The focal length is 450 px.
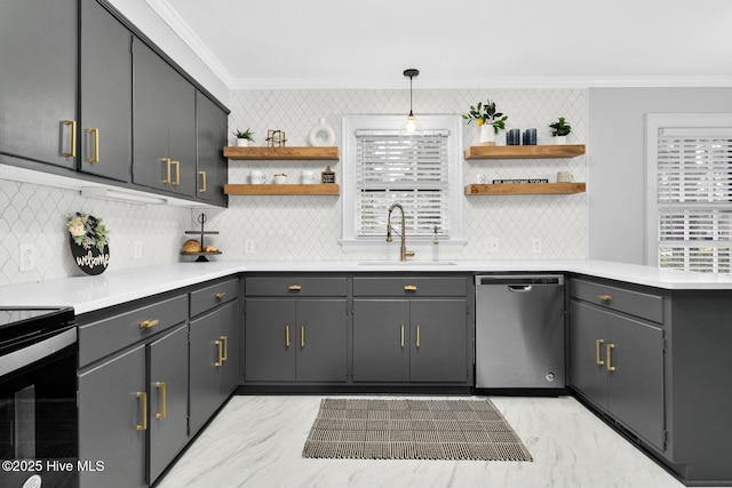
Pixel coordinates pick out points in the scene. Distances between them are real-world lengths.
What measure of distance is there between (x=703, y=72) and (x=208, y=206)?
13.7 ft

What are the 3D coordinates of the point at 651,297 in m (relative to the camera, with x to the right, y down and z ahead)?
(1.43, 0.27, 2.26)

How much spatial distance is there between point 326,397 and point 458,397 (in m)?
0.94

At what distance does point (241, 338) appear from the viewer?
10.7 ft

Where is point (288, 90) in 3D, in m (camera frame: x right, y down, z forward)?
(-0.66, -1.32, 3.89)

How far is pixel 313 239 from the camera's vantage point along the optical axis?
12.8 ft

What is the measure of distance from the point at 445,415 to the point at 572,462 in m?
0.79

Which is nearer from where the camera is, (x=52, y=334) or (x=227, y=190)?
(x=52, y=334)

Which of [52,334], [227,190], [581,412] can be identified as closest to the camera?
[52,334]

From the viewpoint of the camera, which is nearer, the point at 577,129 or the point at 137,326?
the point at 137,326

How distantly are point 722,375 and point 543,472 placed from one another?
37.1 inches

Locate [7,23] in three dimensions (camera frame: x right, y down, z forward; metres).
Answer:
(-1.14, -0.70, 1.44)

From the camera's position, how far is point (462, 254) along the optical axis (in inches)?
153

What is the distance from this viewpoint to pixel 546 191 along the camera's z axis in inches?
146

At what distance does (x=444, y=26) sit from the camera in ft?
9.48

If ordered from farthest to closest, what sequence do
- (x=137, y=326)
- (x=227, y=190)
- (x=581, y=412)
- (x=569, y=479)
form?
(x=227, y=190) > (x=581, y=412) > (x=569, y=479) > (x=137, y=326)

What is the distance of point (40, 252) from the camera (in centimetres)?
212

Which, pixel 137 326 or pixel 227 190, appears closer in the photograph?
pixel 137 326

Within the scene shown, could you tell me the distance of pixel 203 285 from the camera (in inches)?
101

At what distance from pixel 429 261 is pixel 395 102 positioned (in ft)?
4.59

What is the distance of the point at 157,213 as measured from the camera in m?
3.27

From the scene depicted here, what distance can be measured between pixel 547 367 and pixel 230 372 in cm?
222

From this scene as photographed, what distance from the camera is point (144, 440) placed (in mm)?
1918
